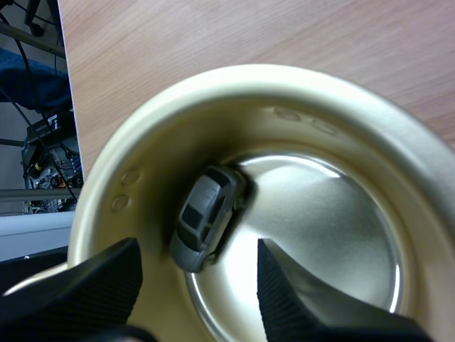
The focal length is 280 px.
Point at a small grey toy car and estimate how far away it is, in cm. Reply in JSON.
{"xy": [215, 197], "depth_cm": 15.0}
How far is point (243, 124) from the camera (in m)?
0.127
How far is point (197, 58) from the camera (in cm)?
18.6
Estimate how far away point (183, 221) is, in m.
0.158
